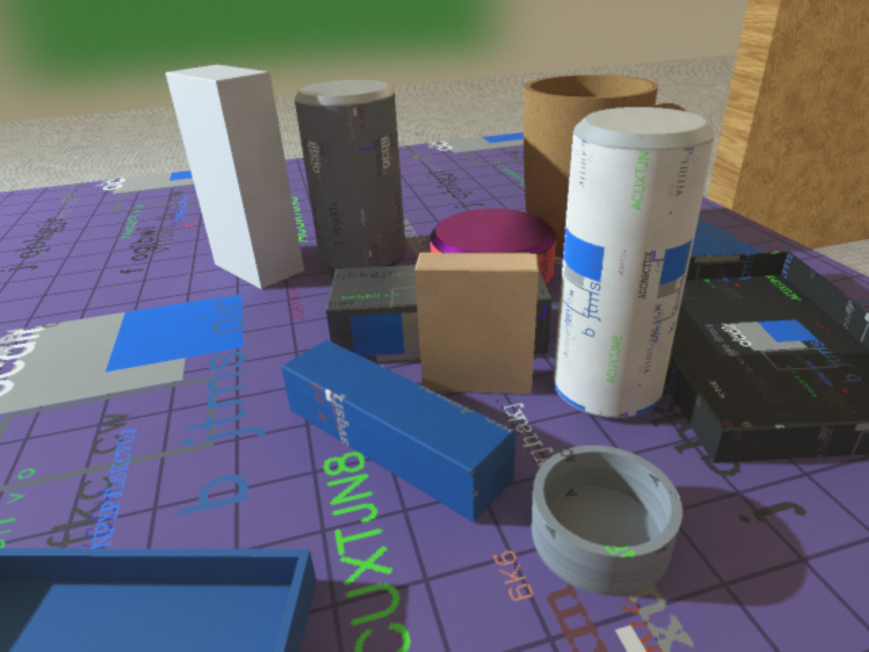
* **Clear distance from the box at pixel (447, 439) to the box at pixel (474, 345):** 2.3 centimeters
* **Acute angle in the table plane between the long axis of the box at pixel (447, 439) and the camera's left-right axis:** 40°
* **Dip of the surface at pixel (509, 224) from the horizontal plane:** 0°
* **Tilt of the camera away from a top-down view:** 58°
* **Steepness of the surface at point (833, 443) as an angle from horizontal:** 90°
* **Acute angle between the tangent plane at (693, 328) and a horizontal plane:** 0°
